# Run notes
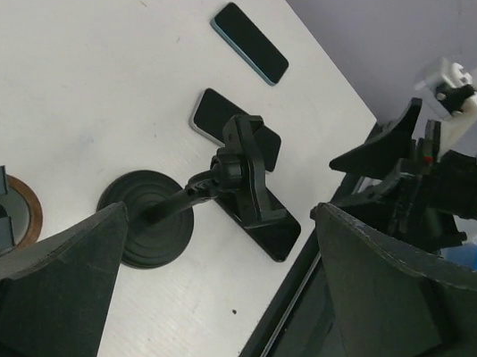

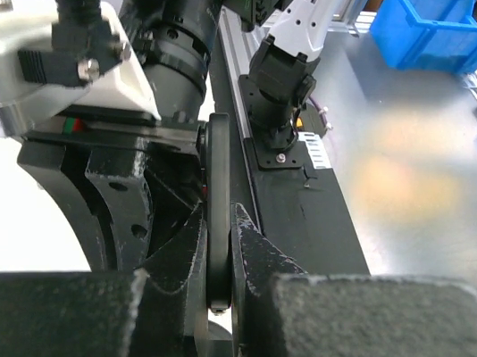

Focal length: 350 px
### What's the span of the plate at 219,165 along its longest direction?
Roughly 6.8 centimeters

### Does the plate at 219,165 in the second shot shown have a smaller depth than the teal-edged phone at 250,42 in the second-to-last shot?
Yes

